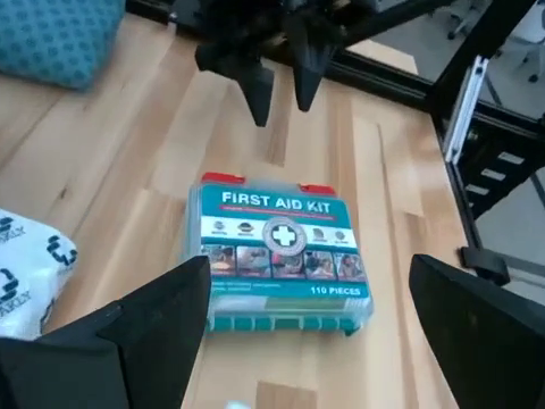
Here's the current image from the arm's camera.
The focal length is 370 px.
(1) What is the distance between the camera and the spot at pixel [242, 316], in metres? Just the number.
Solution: 0.260
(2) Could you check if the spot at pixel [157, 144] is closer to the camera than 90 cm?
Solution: yep
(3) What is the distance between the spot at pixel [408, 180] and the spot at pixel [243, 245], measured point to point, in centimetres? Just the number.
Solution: 28.2
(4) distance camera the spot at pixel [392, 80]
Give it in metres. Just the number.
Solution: 0.598
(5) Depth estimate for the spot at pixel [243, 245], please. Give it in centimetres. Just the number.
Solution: 28.1
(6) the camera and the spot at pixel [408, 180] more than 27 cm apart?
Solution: yep
